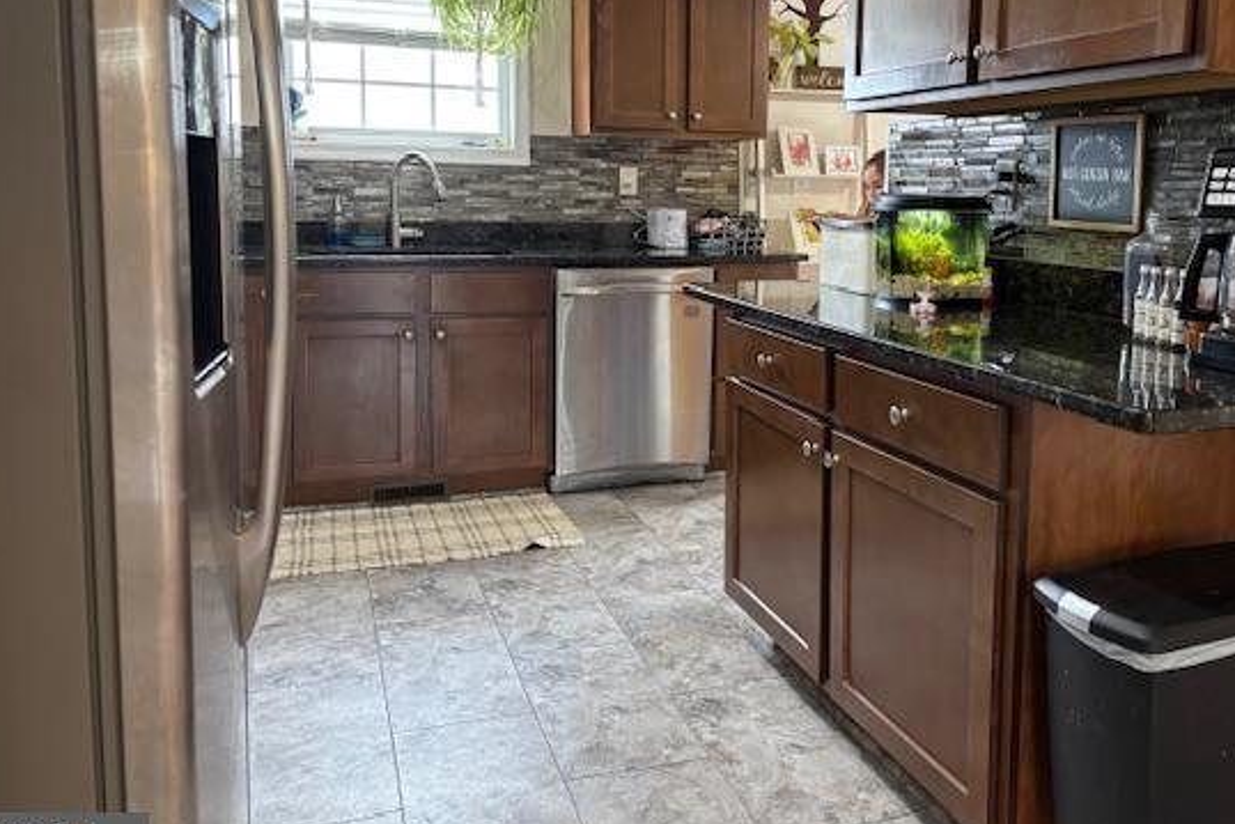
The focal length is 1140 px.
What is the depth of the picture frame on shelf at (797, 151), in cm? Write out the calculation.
Edge pixels: (797, 128), (797, 176)
Real span ~ 21.7 cm
Span in pixels = 176 - 128 = 48 px
Distance = focal length * real span / span in pixels = 1140 * 21.7 / 48 = 515.4 cm
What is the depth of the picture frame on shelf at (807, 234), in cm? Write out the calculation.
Edge pixels: (805, 208), (810, 259)
Real span ~ 23.7 cm
Span in pixels = sqrt((810 - 805)**2 + (259 - 208)**2) = 51 px
Distance = focal length * real span / span in pixels = 1140 * 23.7 / 51 = 529.8 cm
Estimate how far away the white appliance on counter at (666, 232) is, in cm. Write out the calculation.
Edge pixels: (666, 207), (666, 252)
Real span ~ 18.6 cm
Span in pixels = 252 - 207 = 45 px
Distance = focal length * real span / span in pixels = 1140 * 18.6 / 45 = 471.2 cm
